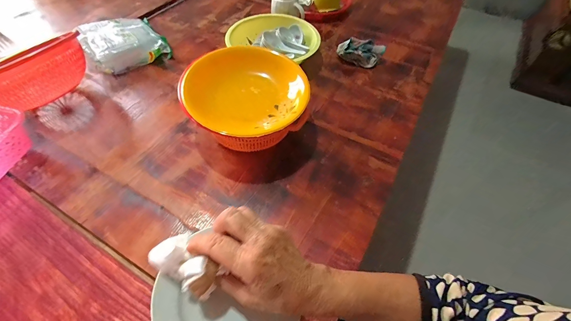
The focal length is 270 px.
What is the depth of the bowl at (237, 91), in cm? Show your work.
Opposite edges: (180, 91), (310, 91)
True size ~ 25.7 cm
Size in pixels = 310 - 180 = 130 px
Distance = focal length * true size / size in pixels = 270 * 25.7 / 130 = 53.4 cm
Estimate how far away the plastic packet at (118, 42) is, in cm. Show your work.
Opposite edges: (87, 65), (168, 42)
True size ~ 23.3 cm
Size in pixels = sqrt((168 - 87)**2 + (65 - 42)**2) = 84 px
Distance = focal length * true size / size in pixels = 270 * 23.3 / 84 = 74.9 cm
